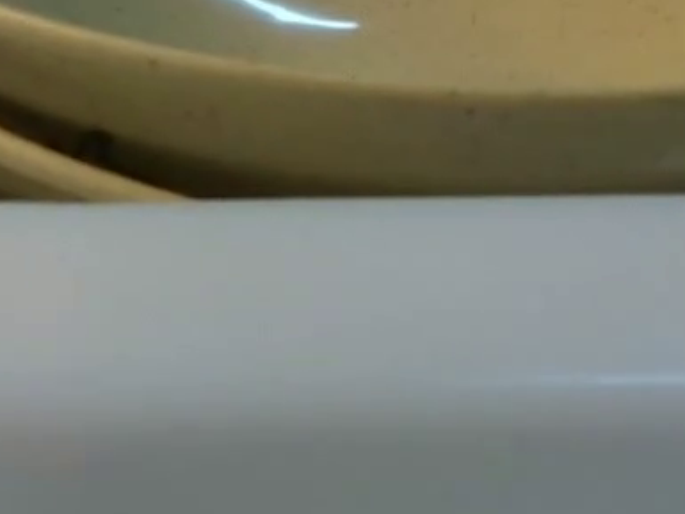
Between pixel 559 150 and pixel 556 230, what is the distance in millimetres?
37

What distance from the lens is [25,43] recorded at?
18.7cm

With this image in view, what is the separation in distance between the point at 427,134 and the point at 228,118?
23 millimetres

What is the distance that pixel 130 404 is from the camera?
13.2 centimetres

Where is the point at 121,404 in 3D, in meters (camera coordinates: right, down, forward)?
(-0.018, 0.012, 0.132)

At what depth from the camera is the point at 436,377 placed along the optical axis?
0.444ft

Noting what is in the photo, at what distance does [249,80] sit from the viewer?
7.05 inches

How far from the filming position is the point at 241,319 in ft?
0.45

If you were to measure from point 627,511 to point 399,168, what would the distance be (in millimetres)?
60

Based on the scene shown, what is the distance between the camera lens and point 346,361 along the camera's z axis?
0.443 feet

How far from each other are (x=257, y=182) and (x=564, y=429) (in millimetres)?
68

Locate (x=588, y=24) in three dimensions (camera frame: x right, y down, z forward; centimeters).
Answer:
(5.0, -4.7, 34.2)

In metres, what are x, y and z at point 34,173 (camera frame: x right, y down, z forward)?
(-0.038, -0.010, 0.197)

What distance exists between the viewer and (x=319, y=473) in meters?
0.14

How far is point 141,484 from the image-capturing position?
5.25 inches

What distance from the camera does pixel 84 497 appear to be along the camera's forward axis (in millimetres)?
133
